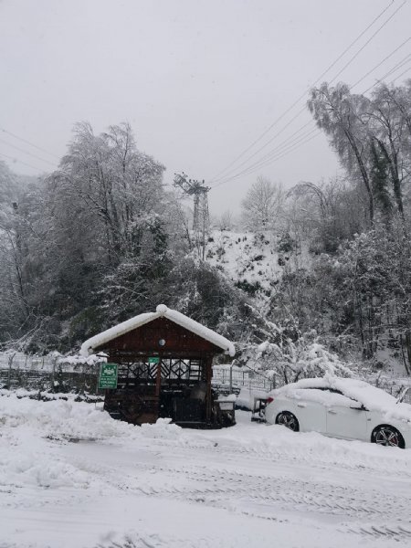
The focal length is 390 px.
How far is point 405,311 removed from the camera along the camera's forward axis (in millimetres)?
19766

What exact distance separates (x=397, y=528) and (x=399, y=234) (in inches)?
746

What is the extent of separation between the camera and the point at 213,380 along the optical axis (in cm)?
2058

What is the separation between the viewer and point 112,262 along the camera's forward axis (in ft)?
92.5

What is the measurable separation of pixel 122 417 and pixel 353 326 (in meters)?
15.4

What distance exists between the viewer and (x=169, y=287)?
2553 centimetres

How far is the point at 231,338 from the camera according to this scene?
23.9m

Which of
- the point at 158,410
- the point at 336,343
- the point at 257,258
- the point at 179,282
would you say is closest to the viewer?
the point at 158,410

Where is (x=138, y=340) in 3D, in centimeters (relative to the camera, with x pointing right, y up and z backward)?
(-211, -208, -1220)

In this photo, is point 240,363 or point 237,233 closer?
point 240,363

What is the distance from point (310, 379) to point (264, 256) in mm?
19668

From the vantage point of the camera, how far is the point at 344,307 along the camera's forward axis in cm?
2344

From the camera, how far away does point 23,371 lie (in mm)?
18625

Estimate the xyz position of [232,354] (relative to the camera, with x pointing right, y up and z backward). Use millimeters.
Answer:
(858, -2574, -12383)

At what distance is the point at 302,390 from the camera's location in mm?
11172

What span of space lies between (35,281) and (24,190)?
19614 mm

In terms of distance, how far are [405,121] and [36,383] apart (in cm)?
2736

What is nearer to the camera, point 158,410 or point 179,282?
point 158,410

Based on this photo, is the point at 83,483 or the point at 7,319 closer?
the point at 83,483

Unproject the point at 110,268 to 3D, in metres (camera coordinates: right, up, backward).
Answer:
(-6.82, 0.36, -27.77)

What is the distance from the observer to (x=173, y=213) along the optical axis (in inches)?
1201

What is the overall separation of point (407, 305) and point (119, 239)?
19.2 metres

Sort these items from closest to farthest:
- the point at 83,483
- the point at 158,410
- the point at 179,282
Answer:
the point at 83,483
the point at 158,410
the point at 179,282
